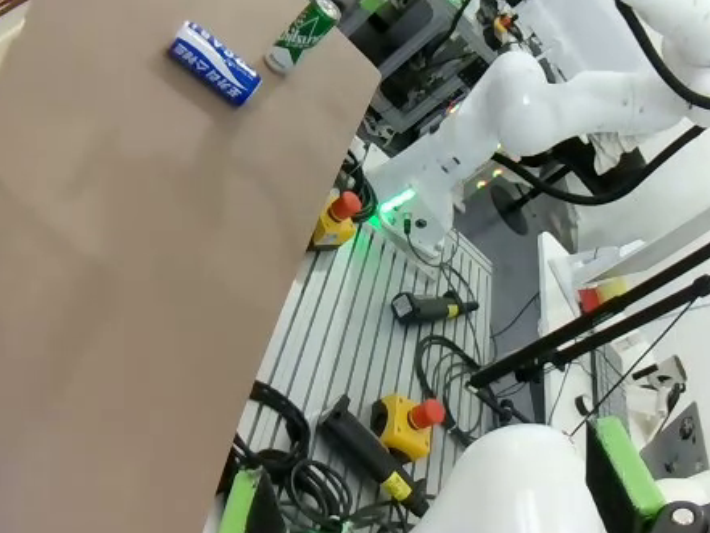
Query: Give me the depth of the spot at column 160, row 4.
[A] 78.3 centimetres [B] 158.4 centimetres
Result: [A] 78.3 centimetres
Query: The spot at column 427, row 192 is how far from the camera?
[A] 50.3 centimetres [B] 98.7 centimetres
Result: [B] 98.7 centimetres
Query: Does the camera see the spot at column 131, row 65 at a greater distance than the spot at column 511, row 111?
[A] Yes [B] No
Result: [B] No
Query: how far away is the spot at column 314, row 359 from the camera in this shot
[A] 76.8 centimetres [B] 40.9 centimetres
Result: [A] 76.8 centimetres
Query: Do you think the spot at column 21, row 248 or the spot at column 44, row 509 is closer to the camera?
[A] the spot at column 44, row 509 [B] the spot at column 21, row 248
Result: [A] the spot at column 44, row 509
